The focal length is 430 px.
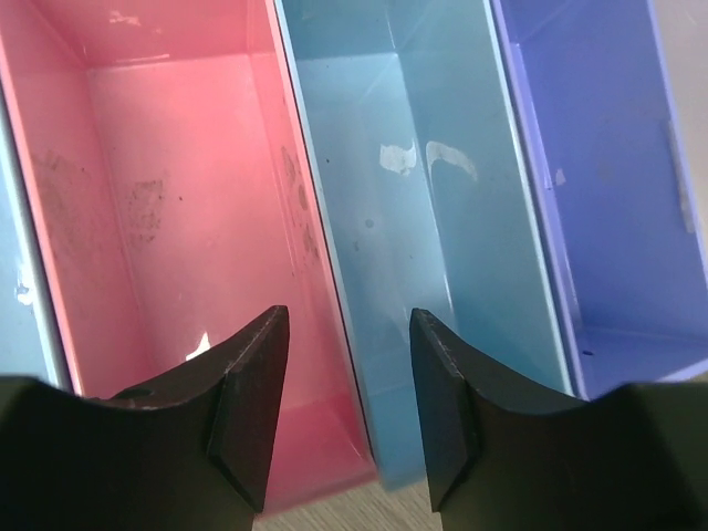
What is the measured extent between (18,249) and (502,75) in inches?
7.70

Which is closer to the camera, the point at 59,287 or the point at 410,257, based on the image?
the point at 59,287

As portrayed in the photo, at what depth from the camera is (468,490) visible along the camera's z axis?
0.07 metres

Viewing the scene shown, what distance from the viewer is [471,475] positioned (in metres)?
0.07

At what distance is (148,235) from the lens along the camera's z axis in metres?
0.17

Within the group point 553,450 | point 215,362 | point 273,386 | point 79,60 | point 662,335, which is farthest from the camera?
point 662,335

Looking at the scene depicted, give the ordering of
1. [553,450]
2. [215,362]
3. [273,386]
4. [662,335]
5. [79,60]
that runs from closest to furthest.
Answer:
[553,450] → [215,362] → [273,386] → [79,60] → [662,335]

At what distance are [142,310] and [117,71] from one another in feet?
0.32

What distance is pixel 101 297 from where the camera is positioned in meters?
0.14

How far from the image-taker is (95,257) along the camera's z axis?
0.462 ft

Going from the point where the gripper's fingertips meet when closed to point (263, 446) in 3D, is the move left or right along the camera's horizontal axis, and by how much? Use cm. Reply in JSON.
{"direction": "left", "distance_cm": 2.1}

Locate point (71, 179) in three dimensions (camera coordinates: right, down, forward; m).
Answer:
(-0.089, -0.027, 0.135)

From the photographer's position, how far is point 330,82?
0.21 metres

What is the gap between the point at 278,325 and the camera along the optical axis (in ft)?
0.42

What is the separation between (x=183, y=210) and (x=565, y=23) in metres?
0.21

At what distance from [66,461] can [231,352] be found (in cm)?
5.8

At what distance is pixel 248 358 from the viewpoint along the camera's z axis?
0.10 m

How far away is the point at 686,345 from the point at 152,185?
0.23m

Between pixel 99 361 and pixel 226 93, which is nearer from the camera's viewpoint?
pixel 99 361

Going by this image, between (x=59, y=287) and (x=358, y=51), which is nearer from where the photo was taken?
(x=59, y=287)

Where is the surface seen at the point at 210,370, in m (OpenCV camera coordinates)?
(-0.030, 0.022, 0.088)

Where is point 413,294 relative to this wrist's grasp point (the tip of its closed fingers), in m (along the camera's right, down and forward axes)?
(0.031, -0.003, 0.064)

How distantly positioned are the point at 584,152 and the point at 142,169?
206 mm

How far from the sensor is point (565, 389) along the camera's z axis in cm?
14.7

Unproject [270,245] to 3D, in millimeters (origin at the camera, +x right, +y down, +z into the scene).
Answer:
(-37, -9, 187)

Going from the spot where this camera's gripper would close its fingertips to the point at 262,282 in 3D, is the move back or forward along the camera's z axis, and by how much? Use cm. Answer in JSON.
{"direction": "forward", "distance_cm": 3.7}

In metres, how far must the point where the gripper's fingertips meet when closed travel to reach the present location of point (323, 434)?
0.04
